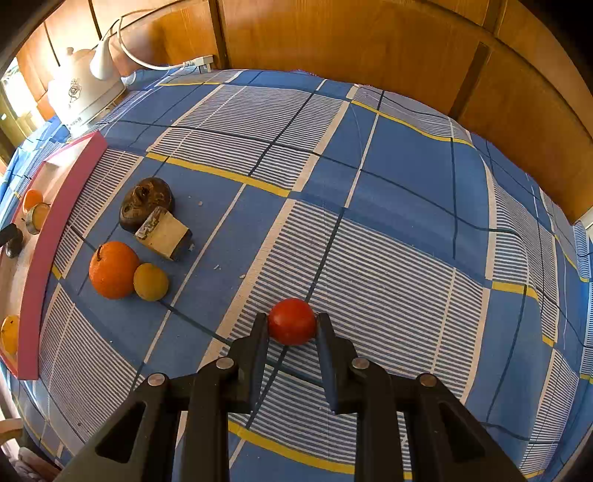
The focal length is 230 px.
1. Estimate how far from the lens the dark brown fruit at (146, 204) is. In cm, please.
13.8
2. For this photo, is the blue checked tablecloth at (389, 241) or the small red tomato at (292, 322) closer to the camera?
small red tomato
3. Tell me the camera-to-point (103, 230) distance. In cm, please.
15.3
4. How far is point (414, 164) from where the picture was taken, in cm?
17.6
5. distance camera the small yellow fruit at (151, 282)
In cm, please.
11.9
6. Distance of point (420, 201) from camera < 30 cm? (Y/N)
Y.
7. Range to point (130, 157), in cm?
18.7
